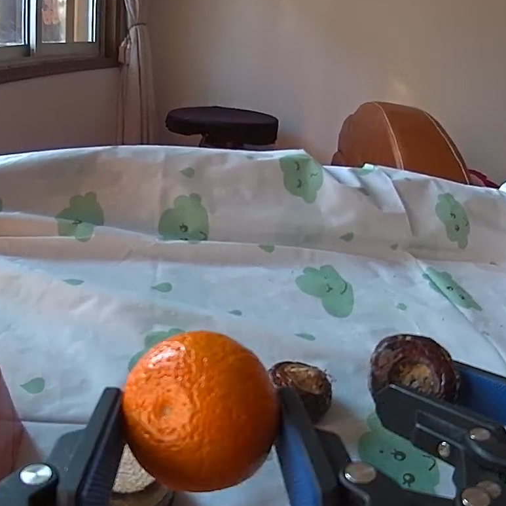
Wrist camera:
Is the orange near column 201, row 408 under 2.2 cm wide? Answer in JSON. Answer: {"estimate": false}
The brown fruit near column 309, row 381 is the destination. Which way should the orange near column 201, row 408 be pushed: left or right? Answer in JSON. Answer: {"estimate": "right"}
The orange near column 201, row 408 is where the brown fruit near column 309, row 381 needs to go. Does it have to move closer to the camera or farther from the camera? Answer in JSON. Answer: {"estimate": "closer"}
